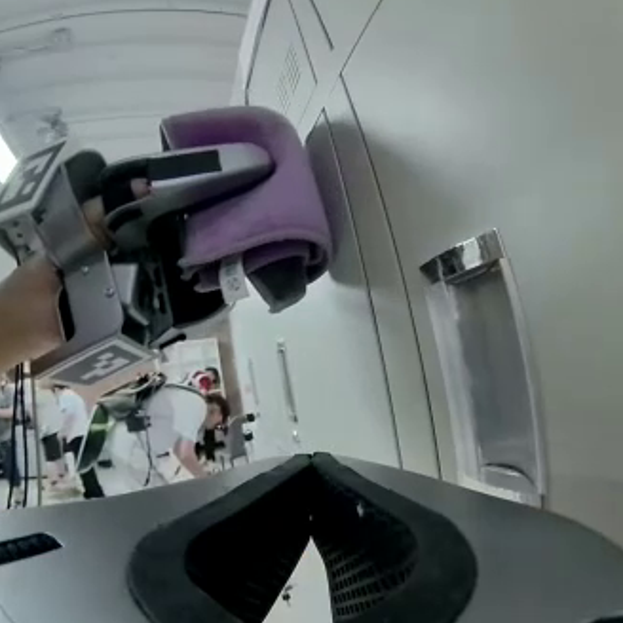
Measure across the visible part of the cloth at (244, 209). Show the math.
Actual size ≈ 8.1 cm
Edge pixels: (189, 218), (319, 199)
Size in pixels = sqrt((319 - 189)^2 + (218 - 199)^2) = 131 px
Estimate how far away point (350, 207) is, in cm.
17.5
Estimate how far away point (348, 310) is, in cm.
19.2
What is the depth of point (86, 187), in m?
0.138
